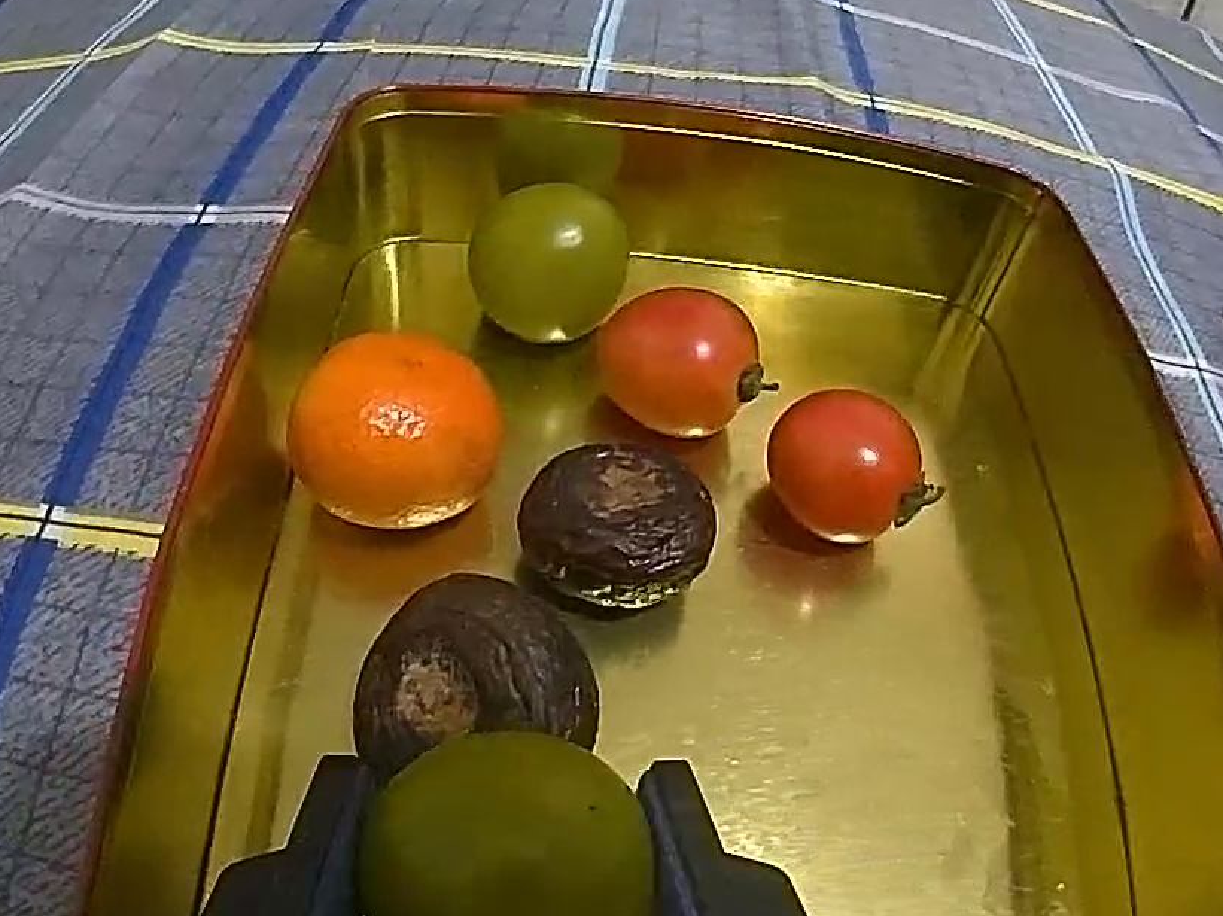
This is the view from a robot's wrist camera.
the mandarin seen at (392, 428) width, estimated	1.5 inches
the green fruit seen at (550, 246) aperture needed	1.4 inches
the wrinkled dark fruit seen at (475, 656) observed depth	5.4 inches
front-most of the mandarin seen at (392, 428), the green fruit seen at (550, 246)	the mandarin
